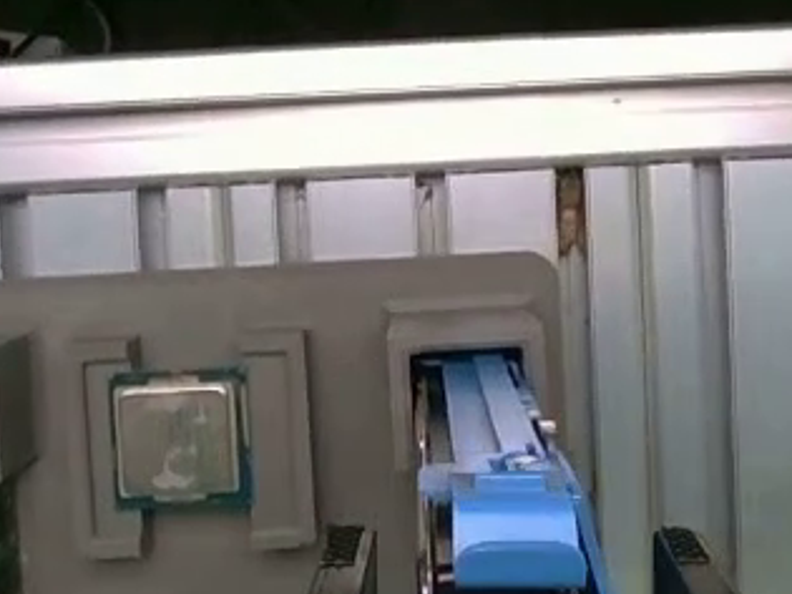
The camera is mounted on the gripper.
With a depth crop keeping only points closer than some threshold, which of the disk seen at (x=509, y=497) or the CPU chip seen at (x=182, y=444) could be kept while the other is removed? Answer: The disk
If I'm facing the camera, should I look to my left or right of the CPU chip seen at (x=182, y=444) to find the disk seen at (x=509, y=497)? Answer: Left
Suppose a detector swapped the horizontal pixel positions of the CPU chip seen at (x=182, y=444) and the disk seen at (x=509, y=497), with x growing rightward. Would the x-value it gives the disk seen at (x=509, y=497) be too large or too small? Answer: Too small
Using a camera frame where z increases straight out from the lens, is the z value of the disk seen at (x=509, y=497) larger than that of the CPU chip seen at (x=182, y=444)? Answer: No
